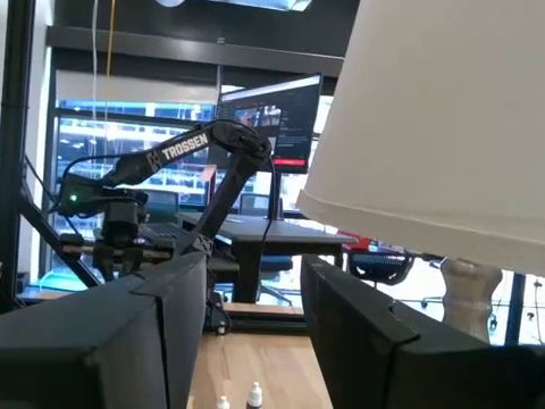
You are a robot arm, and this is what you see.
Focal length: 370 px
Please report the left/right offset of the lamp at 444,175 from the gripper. right by 102 mm
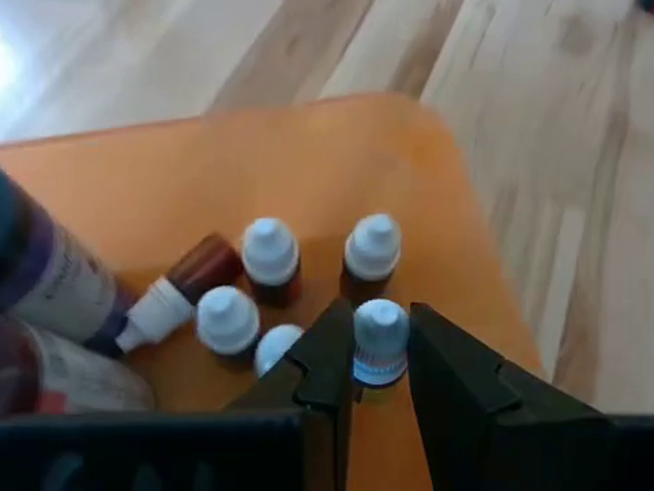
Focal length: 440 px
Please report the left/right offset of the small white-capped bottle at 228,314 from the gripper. left by 41 mm
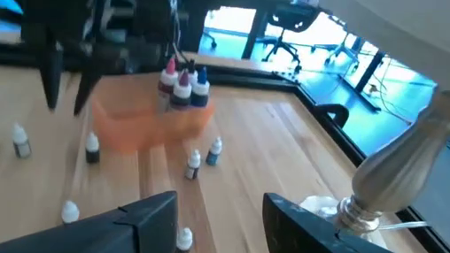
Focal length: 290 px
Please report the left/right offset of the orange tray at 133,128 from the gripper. left by 107 mm
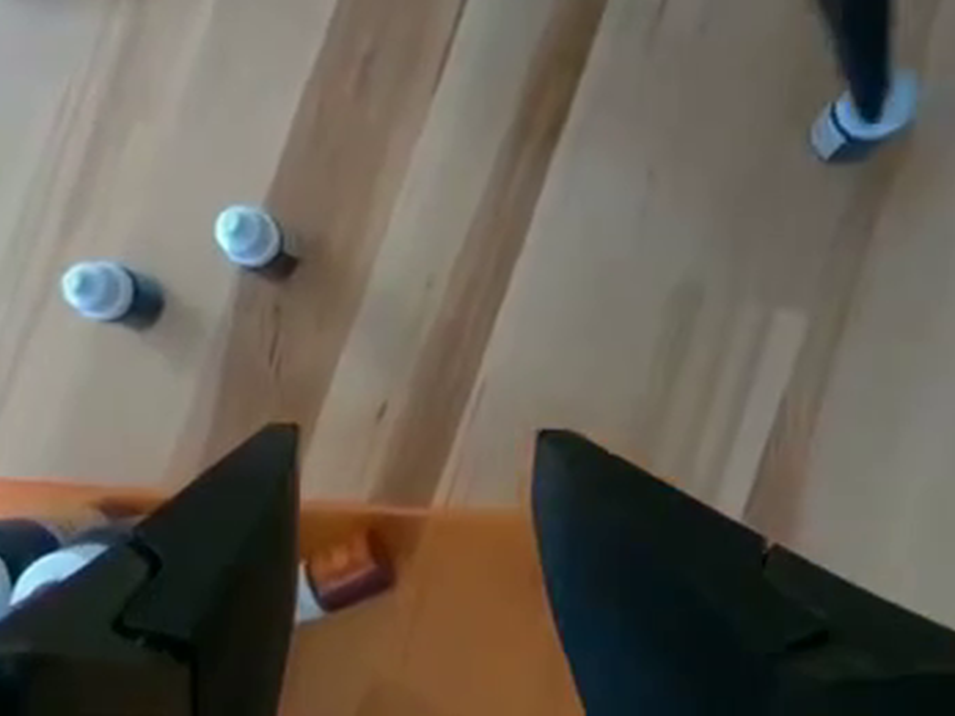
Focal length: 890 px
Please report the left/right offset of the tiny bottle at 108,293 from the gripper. left by 87 mm
